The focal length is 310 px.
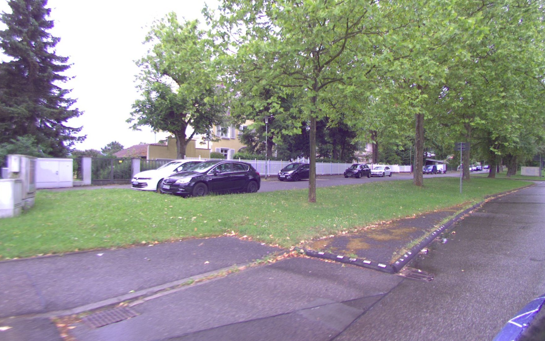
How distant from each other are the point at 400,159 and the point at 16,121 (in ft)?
173

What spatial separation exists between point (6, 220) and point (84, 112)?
48.4 ft

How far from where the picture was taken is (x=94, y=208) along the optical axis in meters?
8.19

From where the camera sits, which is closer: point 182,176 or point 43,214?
point 43,214

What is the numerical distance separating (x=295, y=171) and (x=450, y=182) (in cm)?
1265

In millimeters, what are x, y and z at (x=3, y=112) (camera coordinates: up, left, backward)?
(2965, 14350, -16296)

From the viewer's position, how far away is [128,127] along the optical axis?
2279 cm

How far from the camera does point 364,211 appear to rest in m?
9.38

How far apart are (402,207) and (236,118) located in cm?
2398

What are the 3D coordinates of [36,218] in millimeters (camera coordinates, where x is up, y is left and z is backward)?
(-1055, 5422, -7031)

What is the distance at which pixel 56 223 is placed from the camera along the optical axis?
21.7ft

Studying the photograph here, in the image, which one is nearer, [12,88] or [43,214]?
[43,214]

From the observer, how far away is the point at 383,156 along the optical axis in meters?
64.8

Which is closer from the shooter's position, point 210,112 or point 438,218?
point 438,218

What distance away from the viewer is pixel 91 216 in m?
7.36

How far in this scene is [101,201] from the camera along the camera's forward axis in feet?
30.7

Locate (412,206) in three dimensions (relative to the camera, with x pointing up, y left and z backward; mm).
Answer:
(-1245, -5049, -10990)

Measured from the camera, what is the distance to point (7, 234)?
5726 millimetres

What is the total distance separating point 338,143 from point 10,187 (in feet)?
135

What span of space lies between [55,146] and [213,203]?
43.0ft

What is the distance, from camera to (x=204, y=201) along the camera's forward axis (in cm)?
975

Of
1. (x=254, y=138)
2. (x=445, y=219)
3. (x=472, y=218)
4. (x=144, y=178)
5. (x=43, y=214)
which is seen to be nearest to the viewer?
(x=43, y=214)

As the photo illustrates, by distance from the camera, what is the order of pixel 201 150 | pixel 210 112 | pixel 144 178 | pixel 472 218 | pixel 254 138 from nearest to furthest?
1. pixel 472 218
2. pixel 144 178
3. pixel 210 112
4. pixel 201 150
5. pixel 254 138
